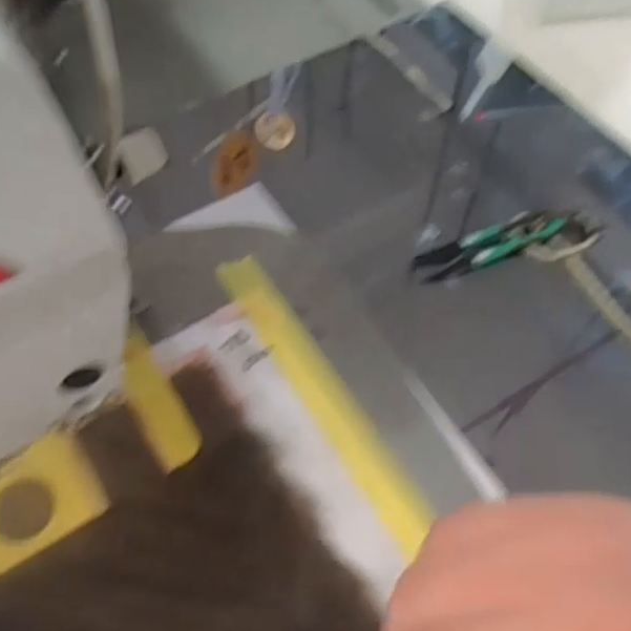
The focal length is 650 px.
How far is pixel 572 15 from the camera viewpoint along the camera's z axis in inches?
22.84

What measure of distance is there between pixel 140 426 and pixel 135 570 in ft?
0.240

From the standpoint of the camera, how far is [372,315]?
0.403 m

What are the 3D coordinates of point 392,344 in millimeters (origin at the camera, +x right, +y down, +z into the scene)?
(46, 18, 396)

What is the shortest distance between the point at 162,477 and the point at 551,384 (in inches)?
8.94

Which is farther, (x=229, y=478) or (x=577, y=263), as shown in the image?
(x=577, y=263)

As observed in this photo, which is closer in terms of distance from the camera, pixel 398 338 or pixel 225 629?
pixel 225 629

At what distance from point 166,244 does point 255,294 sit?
0.206 feet

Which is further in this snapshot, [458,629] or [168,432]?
[168,432]

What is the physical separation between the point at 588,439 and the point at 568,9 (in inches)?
16.04

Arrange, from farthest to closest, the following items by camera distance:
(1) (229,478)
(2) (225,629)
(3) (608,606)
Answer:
(1) (229,478) > (2) (225,629) > (3) (608,606)

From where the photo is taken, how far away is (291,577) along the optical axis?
319 millimetres

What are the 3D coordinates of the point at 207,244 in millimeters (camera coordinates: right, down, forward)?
(-69, -46, 417)

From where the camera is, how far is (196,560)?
0.323m

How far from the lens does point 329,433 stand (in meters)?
0.363

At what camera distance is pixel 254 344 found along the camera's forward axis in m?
0.392

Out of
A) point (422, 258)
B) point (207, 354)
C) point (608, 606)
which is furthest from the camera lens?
point (422, 258)

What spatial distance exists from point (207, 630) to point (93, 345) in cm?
15.1

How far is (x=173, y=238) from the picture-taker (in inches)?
15.88

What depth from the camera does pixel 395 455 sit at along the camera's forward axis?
358 millimetres

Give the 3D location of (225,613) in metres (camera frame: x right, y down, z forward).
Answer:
(-0.042, 0.140, 0.311)

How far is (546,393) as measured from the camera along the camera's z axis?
381 mm

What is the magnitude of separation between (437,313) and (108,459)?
8.27 inches
